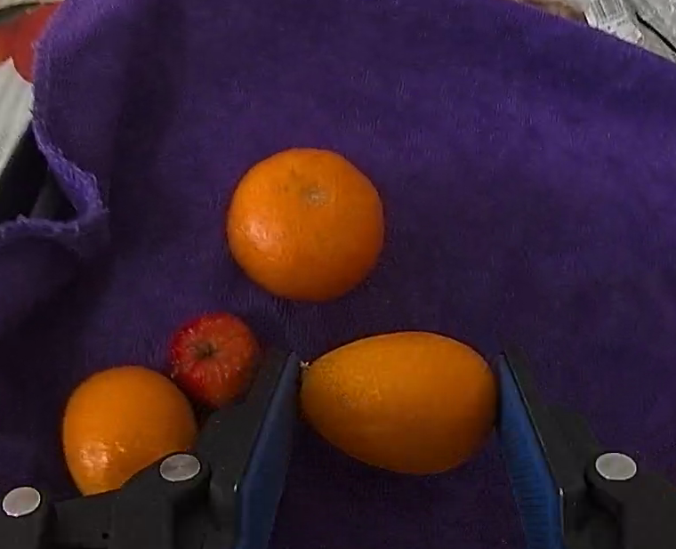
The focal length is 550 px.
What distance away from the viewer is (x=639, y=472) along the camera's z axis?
0.071 metres

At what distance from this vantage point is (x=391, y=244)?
16.0cm

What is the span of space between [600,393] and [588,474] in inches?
3.46

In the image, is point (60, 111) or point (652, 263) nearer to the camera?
point (60, 111)

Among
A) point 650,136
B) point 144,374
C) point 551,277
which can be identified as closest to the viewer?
point 144,374

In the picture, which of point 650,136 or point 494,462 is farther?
point 650,136

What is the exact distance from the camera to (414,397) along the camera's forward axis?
0.102m

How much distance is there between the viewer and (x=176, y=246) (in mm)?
146

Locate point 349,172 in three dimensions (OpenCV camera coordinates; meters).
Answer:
(0.003, -0.025, 0.135)

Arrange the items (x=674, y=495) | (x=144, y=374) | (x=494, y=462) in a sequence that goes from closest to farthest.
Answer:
(x=674, y=495) → (x=144, y=374) → (x=494, y=462)

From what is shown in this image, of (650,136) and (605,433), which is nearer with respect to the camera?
(605,433)

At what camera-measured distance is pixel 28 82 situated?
171mm

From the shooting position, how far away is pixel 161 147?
6.16 inches

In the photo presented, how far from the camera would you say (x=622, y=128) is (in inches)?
7.89

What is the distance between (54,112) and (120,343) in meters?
0.061

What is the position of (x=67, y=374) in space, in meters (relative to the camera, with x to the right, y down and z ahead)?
(-0.067, 0.026, 0.123)

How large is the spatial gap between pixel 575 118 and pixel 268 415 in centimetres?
17.4

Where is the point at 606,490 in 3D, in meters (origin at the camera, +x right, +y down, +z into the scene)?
(0.038, 0.033, 0.069)

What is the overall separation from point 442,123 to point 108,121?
113mm

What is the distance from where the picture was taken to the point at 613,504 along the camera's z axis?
0.220ft

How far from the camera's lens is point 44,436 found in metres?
0.111
